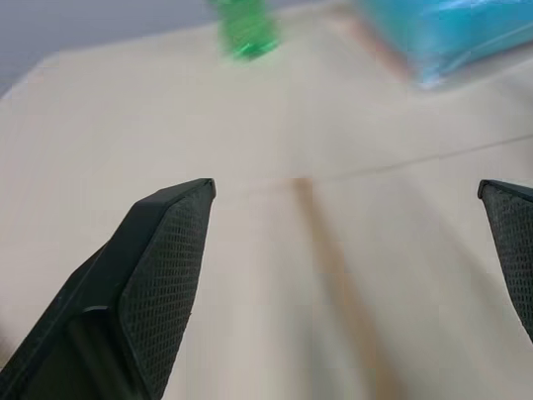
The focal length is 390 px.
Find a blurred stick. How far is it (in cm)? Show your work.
Location: (333, 272)
Edge pixels: (330, 296), (356, 286)
Size in pixels = √((356 - 330)² + (296 - 286)²) = 28 px
Physical size ≈ 1.4 cm
Distance = focal length · physical size / size in pixels = 390 · 1.4 / 28 = 19.5 cm
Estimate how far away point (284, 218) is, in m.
0.247
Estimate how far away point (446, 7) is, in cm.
30.5
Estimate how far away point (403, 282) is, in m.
0.196
